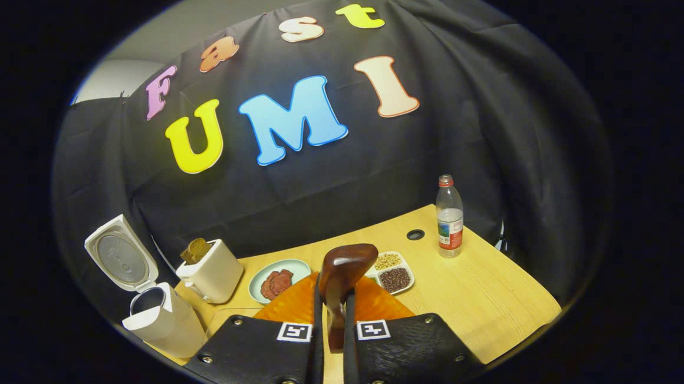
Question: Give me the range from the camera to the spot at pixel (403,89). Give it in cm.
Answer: 55.7 cm

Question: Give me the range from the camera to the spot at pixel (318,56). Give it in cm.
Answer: 52.5 cm

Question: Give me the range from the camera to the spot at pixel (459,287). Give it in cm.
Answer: 27.7 cm

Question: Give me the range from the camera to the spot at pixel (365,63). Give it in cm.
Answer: 53.0 cm

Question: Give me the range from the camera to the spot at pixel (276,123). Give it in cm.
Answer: 59.6 cm

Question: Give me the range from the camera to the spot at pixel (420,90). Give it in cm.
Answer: 55.3 cm

